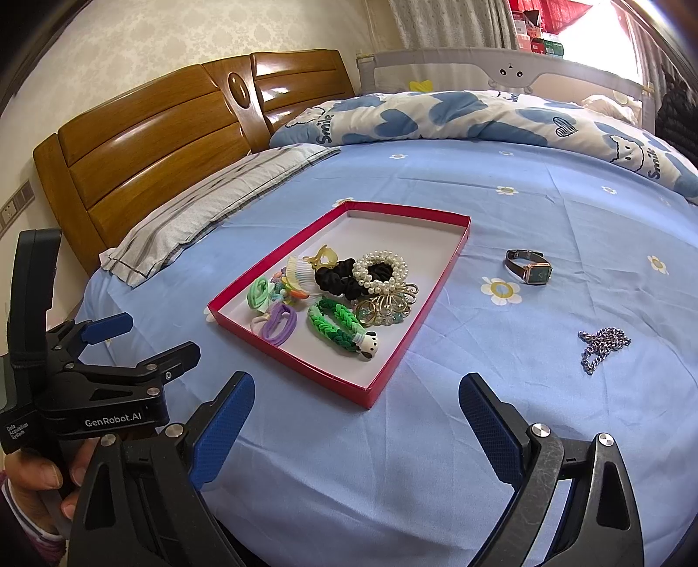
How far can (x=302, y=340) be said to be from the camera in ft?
0.796

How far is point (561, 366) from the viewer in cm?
16.8

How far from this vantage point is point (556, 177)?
17.55 inches

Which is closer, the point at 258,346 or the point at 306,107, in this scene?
the point at 258,346

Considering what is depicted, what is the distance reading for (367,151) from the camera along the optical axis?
0.752 metres

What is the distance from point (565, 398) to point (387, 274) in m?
0.202

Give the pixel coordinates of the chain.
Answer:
(604, 345)

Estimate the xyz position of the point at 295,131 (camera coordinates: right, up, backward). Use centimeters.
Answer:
(-22.3, 63.5, -86.4)

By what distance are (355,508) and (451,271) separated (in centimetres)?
24.5

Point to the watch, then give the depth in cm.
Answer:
[529, 267], 23.9 cm

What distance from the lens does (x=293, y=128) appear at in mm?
867

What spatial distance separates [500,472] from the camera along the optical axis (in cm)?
6.4

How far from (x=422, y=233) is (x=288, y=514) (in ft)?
1.143

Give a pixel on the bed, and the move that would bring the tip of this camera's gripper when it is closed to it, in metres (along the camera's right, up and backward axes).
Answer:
(436, 465), offset (0.051, -0.069, -0.010)

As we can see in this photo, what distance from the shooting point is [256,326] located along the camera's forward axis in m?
0.253

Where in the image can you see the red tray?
[395, 311]

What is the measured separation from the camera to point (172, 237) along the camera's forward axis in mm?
466

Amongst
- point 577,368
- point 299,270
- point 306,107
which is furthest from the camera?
point 306,107

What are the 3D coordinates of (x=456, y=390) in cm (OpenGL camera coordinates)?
(7.4, -6.8, -17.9)

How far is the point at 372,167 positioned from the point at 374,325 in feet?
1.680

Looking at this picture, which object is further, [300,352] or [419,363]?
[300,352]
